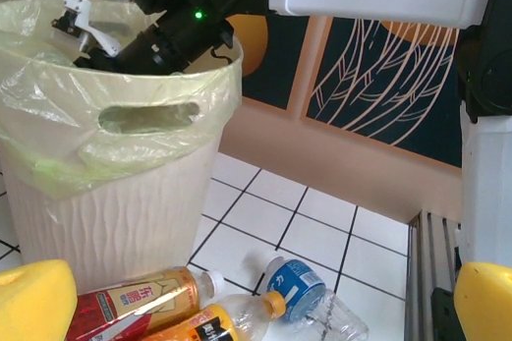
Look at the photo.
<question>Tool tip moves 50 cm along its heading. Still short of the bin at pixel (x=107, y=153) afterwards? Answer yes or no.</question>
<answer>no</answer>
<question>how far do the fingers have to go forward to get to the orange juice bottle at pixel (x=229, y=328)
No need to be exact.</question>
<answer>~20 cm</answer>
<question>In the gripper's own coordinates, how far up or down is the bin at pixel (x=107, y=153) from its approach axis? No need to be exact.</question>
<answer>down 9 cm</answer>
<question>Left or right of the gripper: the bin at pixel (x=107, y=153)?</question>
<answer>left</answer>
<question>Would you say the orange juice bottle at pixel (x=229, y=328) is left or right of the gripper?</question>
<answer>left</answer>
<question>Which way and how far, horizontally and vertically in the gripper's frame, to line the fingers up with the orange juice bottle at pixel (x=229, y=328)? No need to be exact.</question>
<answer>left 3 cm / down 28 cm</answer>
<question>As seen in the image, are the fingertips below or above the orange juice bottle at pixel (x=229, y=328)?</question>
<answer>above</answer>
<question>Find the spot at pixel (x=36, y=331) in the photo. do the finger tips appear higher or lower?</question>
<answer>higher</answer>
